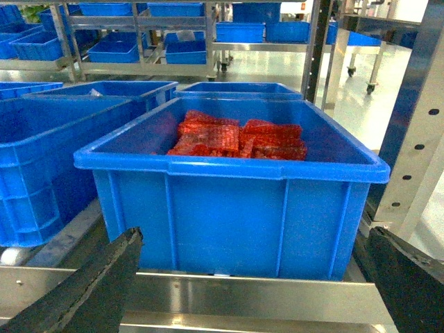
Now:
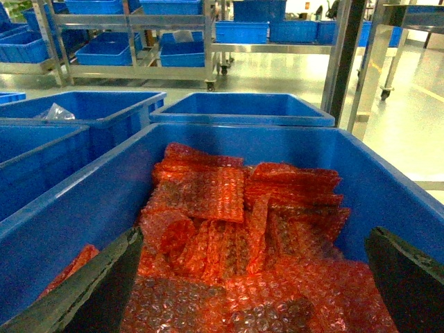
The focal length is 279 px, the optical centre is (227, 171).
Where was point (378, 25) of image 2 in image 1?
[338, 29]
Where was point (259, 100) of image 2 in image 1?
[253, 88]
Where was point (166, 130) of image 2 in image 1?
[186, 102]
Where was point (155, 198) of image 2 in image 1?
[181, 141]
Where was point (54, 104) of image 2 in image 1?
[93, 89]
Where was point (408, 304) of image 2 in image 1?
on the gripper
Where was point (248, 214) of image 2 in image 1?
[241, 149]
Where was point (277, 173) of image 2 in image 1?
[261, 126]
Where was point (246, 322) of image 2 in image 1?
hidden
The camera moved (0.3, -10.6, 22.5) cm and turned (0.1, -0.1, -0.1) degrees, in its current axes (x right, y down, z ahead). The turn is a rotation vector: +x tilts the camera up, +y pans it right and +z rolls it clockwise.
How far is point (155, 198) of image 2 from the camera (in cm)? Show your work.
Same point in image 1: (181, 141)
Lens distortion: small
Corrected for the turn = (181, 141) rotated by (-0.1, 0.1, 0.1) degrees = (182, 141)
Parallax in y = 141 − 198 = -57 px
Pixels from centre = 141 − 171 = -30 px
Depth = (focal length × move down − pixels from centre × move ahead) / parallax = (279 × (-10.6) − (-30) × 22.5) / (-57) = (-2957.4 − (-675)) / (-57) = -2282.4 / (-57) = 40.0 cm
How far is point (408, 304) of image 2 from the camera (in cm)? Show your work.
Same point in image 1: it moves with the camera, so can't triangulate
Estimated depth ≈ 8.1 cm
